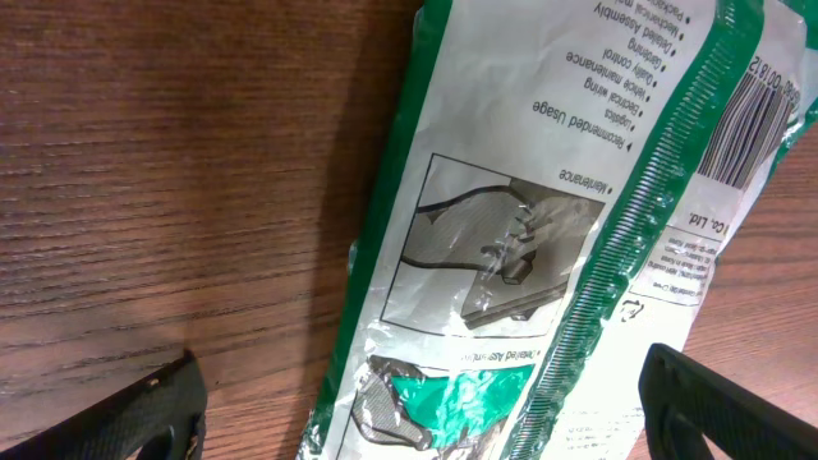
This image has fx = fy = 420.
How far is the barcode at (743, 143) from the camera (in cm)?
10.7
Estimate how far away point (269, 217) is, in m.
0.093
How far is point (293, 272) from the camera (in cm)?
9.9
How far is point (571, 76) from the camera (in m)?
0.087
